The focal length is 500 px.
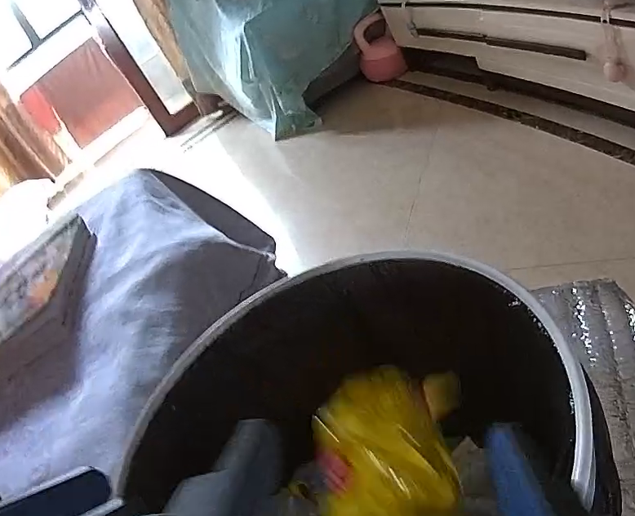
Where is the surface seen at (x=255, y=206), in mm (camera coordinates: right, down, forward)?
(-177, -149, 1435)

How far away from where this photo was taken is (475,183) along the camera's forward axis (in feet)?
3.484

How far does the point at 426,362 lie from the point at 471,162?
97.0 centimetres

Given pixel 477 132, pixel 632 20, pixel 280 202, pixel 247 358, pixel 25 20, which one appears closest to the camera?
pixel 247 358

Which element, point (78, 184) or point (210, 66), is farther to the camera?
point (78, 184)

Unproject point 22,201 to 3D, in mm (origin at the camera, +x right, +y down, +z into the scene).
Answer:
(-1143, -239, 1701)

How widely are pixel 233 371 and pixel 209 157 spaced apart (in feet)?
5.856

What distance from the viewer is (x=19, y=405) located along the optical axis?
0.341 meters

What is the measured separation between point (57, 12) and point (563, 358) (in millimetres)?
3474

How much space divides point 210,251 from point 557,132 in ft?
3.202

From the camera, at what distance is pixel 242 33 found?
1.504m

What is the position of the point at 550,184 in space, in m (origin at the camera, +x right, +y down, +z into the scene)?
(0.470, -0.159, 0.944)

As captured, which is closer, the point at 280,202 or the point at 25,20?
the point at 280,202

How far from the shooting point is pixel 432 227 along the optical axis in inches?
40.19

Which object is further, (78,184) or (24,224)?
(78,184)

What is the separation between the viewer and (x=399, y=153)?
4.227 feet

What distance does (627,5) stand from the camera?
0.783 metres

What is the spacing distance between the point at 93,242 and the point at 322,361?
12.86 inches

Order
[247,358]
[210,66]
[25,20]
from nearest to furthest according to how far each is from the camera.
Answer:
[247,358], [210,66], [25,20]

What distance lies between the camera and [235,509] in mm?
84

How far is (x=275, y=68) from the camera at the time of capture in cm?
156.6

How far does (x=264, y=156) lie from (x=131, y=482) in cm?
154.6

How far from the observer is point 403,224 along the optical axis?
1068 millimetres
